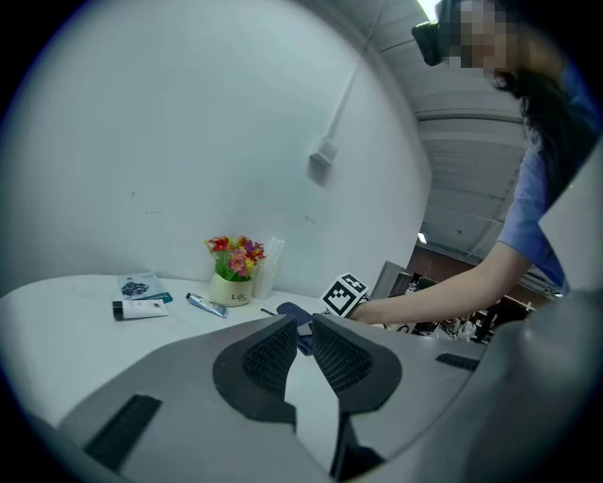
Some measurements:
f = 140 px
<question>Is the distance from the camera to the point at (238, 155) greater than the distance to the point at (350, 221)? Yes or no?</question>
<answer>No</answer>
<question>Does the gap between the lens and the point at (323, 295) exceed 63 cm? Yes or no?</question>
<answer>No</answer>
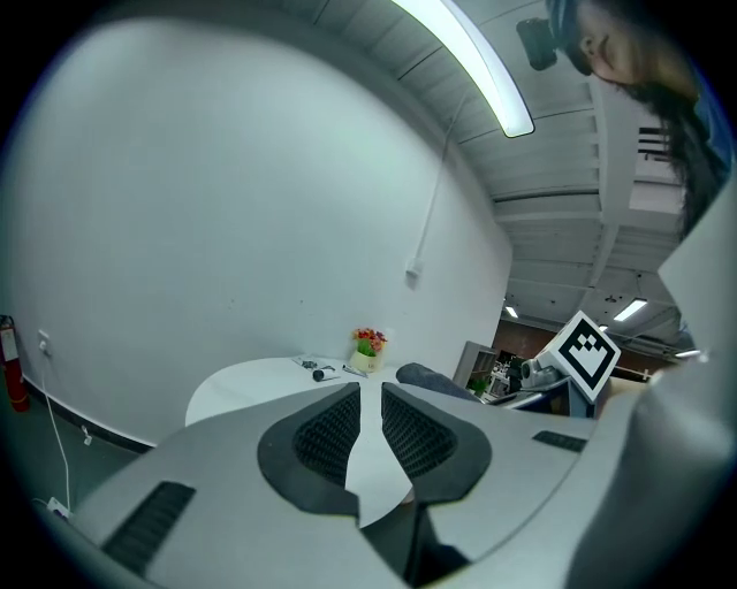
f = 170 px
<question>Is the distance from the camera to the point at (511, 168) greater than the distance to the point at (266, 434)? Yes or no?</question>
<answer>Yes</answer>
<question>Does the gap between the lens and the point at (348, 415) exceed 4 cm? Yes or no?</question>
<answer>Yes</answer>
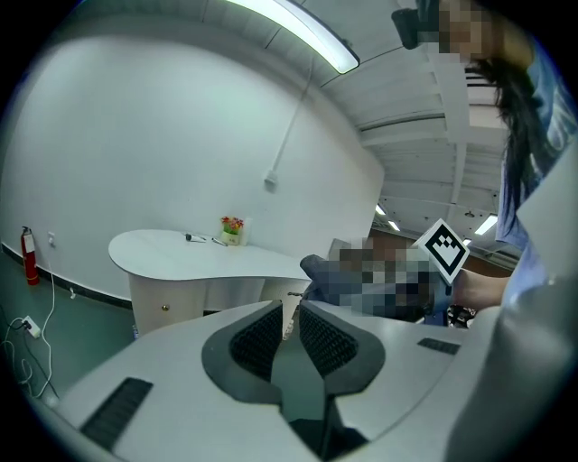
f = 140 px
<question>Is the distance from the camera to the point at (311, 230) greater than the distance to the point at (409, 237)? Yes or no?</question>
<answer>No</answer>
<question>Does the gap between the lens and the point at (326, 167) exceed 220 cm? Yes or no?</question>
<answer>No</answer>
